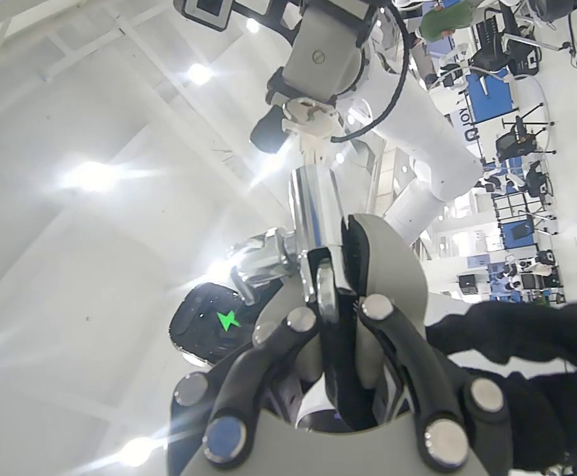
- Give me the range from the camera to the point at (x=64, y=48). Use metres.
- 3.28 m
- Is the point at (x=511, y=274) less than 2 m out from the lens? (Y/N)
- N
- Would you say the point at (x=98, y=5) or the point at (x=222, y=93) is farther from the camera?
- the point at (x=222, y=93)
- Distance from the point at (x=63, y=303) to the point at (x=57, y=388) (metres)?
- 0.87 m
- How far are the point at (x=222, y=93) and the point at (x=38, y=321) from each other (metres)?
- 3.64 m
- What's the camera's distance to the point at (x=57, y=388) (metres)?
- 3.18 m
